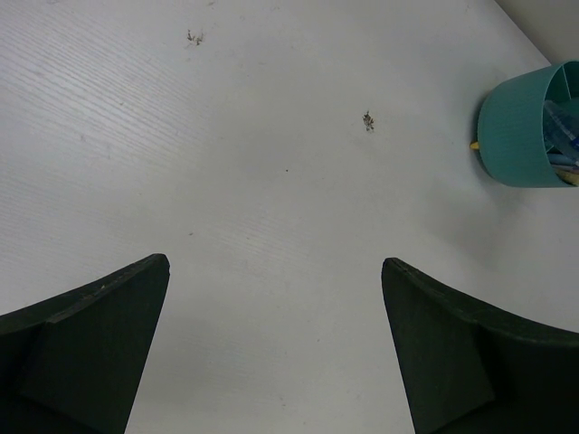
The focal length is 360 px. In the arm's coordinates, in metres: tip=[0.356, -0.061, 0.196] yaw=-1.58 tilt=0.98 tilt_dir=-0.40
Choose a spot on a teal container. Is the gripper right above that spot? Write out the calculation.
Teal container: pixel (511, 144)
Spot straight below the gripper: (180, 240)
Offset right in the image ≈ 0.367 m
Offset up in the image ≈ 0.107 m
Image right, in the arm's axes = (cos(yaw), sin(yaw)) = (cos(-1.58), sin(-1.58)) = (-0.009, -1.000)
Image up, in the arm's axes = (-sin(yaw), cos(yaw)) = (1.000, -0.009)
Move = offset right * image right + offset up * image up = 0.367 * (-0.009, -1.000) + 0.107 * (1.000, -0.009) = (0.104, -0.368) m
Target = tip + move = (0.356, -0.061) + (0.104, -0.368) = (0.460, -0.429) m
Length of the move = sqrt(0.104^2 + (-0.368)^2) = 0.382 m
Lined up (within 0.02 m)? 0.382 >= 0.02, so no
